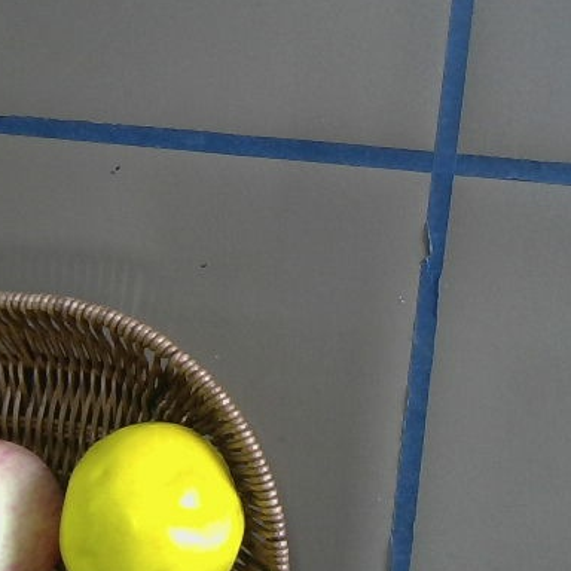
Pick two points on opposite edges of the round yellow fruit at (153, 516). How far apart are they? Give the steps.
Actual size ~ 7.0 cm
Edges: (63, 516), (243, 516)
Size in pixels = 243 - 63 = 180 px
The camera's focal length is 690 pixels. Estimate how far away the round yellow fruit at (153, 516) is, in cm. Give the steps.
Depth = focal length * actual size / size in pixels = 690 * 7.0 / 180 = 26.8 cm
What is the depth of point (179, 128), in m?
0.34
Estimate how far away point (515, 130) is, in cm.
31.8
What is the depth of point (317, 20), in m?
0.33
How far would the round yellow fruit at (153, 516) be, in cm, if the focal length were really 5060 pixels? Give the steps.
Depth = focal length * actual size / size in pixels = 5060 * 7.0 / 180 = 196.8 cm
